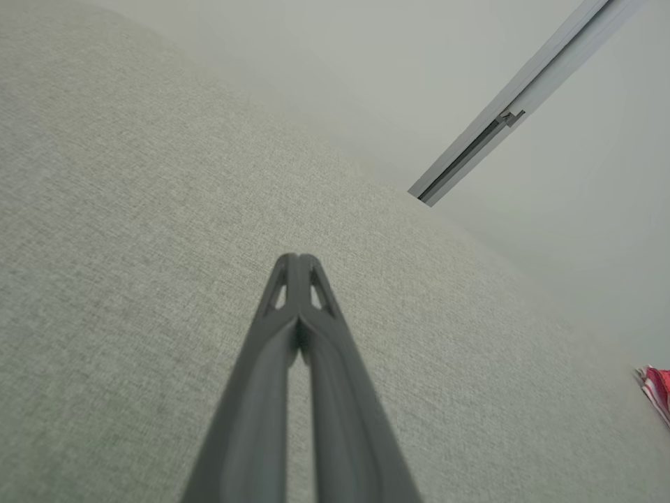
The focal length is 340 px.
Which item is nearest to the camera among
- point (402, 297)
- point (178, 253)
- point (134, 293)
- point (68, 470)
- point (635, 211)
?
point (68, 470)

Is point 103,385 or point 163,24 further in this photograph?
point 163,24

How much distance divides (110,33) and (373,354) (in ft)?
1.237

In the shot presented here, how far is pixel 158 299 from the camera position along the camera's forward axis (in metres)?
0.153

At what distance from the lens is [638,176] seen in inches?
27.06

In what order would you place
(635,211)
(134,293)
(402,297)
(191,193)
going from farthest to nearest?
1. (635,211)
2. (402,297)
3. (191,193)
4. (134,293)

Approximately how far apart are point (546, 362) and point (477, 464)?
15.9 centimetres

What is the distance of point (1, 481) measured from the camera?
94 millimetres

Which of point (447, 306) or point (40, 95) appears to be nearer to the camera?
point (40, 95)

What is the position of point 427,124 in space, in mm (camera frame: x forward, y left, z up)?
(673, -180, 249)

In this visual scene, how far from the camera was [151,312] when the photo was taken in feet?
0.486

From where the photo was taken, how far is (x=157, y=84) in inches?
10.86

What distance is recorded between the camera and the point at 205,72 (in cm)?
35.2

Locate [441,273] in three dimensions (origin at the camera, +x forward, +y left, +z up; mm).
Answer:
(318, -96, -19)

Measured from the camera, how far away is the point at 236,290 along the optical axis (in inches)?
7.11

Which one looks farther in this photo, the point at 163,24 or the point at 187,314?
the point at 163,24

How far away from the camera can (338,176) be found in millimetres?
346

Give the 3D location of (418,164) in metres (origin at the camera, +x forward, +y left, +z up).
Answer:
(0.725, -0.174, 0.183)

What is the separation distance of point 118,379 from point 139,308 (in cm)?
3.2

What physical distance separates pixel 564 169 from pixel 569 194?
61 mm

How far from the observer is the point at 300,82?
2.125ft

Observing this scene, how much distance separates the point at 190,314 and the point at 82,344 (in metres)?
0.044

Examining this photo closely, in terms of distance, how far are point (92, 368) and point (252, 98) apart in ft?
1.078
